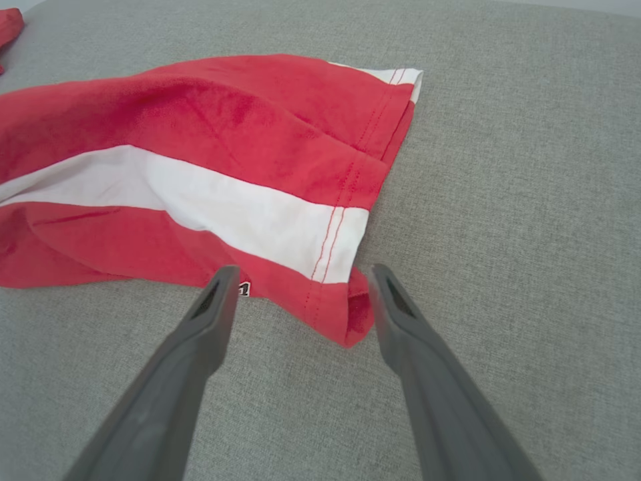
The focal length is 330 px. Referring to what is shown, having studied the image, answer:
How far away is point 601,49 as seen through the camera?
22.4 centimetres

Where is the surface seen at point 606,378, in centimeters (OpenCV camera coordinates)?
(13.4, 6.4, 14.5)

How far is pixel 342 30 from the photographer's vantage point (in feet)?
0.921

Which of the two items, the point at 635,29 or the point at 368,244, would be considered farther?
the point at 635,29

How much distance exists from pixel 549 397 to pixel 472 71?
0.687 feet

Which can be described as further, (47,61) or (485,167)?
(47,61)

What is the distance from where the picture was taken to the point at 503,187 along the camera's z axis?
19.1 cm

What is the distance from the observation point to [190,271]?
19.4 centimetres

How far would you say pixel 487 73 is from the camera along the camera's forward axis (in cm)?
23.1

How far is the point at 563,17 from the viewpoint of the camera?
9.64 inches

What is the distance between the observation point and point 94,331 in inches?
8.49

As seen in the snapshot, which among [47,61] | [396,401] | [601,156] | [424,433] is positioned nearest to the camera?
[424,433]

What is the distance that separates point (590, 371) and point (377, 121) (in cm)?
17.3

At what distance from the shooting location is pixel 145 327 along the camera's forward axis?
0.678 ft

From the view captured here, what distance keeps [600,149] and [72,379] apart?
1.180ft

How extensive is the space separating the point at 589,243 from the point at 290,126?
0.552 ft

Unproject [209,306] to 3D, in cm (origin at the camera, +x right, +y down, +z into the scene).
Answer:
(-3.2, 1.9, 9.1)

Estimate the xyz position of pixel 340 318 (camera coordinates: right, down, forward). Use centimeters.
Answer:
(0.9, 3.5, 14.6)

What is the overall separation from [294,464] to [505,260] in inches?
6.12

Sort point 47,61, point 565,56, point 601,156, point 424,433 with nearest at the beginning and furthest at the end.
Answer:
point 424,433
point 601,156
point 565,56
point 47,61

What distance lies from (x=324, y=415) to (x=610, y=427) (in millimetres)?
133

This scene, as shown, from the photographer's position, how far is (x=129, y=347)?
0.205 metres

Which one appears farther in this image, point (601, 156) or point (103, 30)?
point (103, 30)
